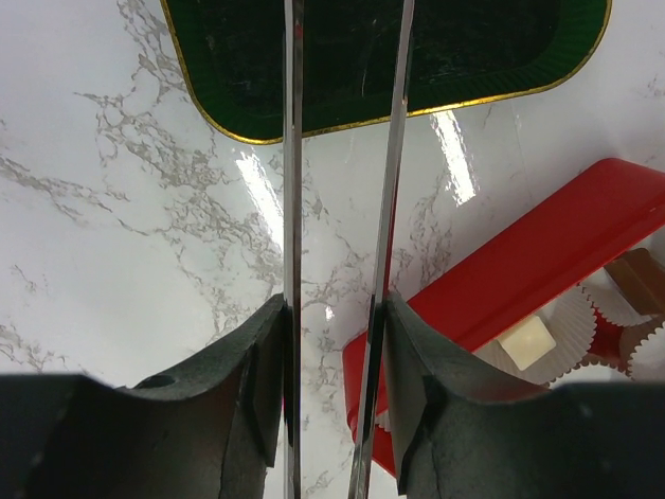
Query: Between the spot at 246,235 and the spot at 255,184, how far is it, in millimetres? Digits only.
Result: 30
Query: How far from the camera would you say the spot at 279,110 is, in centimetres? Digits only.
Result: 20
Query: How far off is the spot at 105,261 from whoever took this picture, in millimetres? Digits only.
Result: 236
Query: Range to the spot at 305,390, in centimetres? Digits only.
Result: 28
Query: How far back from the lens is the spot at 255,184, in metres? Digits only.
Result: 0.22
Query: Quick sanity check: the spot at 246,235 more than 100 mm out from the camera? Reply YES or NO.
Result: YES
